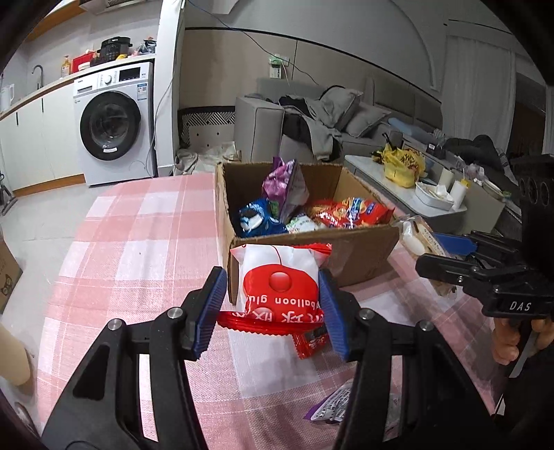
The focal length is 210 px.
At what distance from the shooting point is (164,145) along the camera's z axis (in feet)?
4.49

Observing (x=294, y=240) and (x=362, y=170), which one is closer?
(x=294, y=240)

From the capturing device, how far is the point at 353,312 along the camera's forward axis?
0.08 meters

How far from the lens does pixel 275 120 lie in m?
1.25

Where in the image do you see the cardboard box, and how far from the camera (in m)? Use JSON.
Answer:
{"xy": [360, 249], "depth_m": 0.224}

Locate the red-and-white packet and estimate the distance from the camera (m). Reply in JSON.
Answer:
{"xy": [279, 281], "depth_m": 0.103}

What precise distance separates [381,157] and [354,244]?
108.5 centimetres

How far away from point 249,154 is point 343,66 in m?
1.75

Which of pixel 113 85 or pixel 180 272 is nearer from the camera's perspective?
pixel 180 272

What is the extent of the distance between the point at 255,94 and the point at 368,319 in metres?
2.07

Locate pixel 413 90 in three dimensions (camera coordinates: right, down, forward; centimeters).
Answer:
(220.6, -202.0, 234.0)

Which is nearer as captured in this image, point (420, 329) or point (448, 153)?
point (420, 329)

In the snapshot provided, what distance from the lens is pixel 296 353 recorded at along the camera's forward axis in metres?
0.18

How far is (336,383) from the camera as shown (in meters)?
0.16

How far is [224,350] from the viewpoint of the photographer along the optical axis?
0.18 m

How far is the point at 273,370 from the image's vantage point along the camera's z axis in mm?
167

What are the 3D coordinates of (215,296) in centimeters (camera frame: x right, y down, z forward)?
(-2.7, 3.7, 9.4)

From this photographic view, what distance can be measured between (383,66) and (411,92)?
729 mm

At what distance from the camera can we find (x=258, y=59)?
65.45 inches
